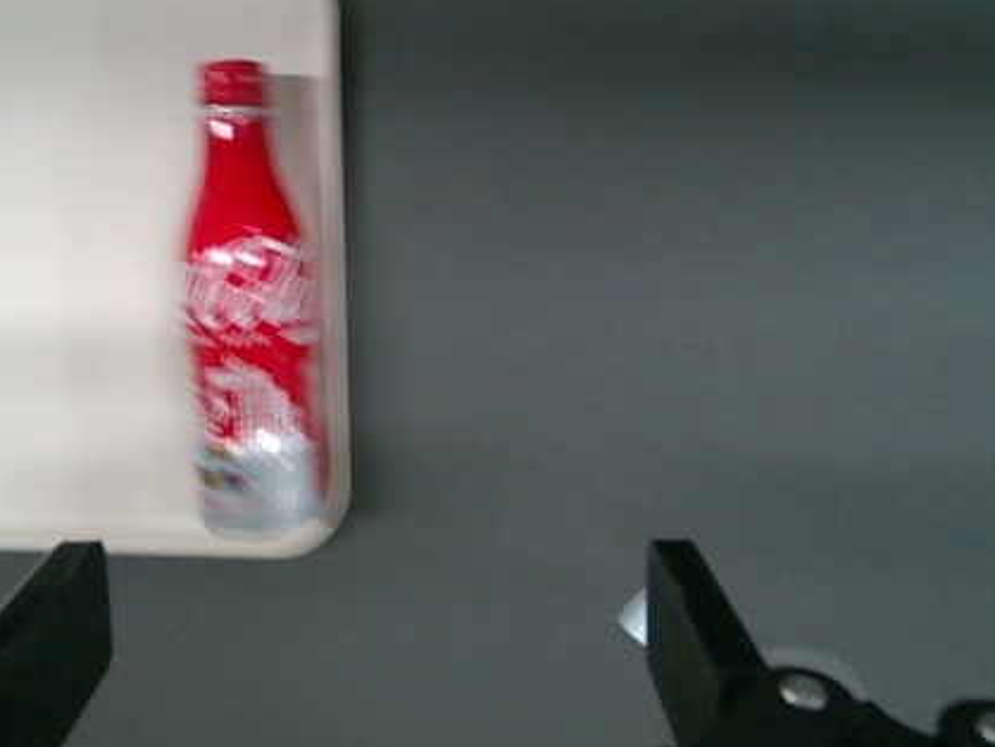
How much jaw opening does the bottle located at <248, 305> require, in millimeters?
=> 53 mm
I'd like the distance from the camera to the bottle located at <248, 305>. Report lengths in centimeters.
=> 36.0 cm
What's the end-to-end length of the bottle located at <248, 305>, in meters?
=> 0.192 m
